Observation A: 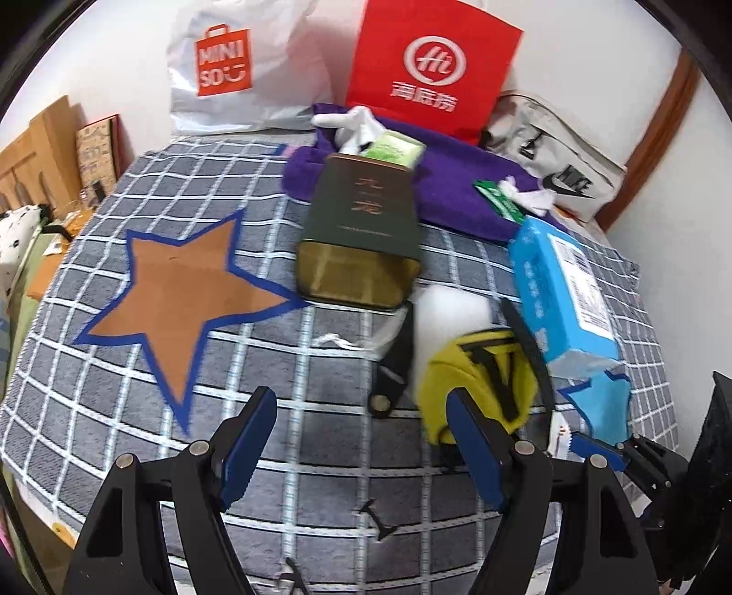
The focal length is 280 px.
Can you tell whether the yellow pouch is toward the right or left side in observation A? right
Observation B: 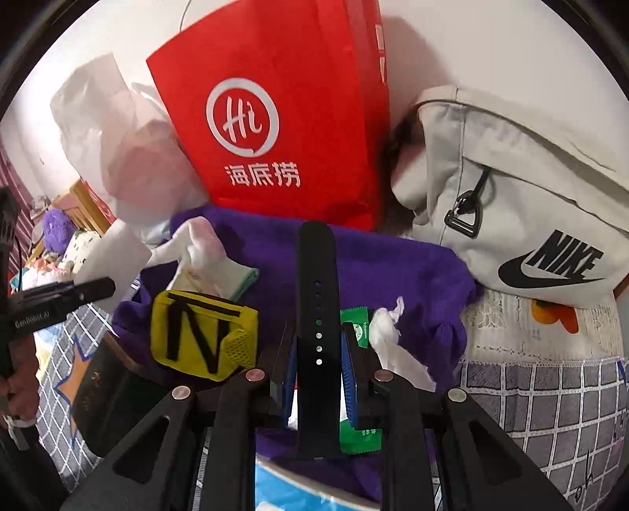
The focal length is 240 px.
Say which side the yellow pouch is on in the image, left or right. left
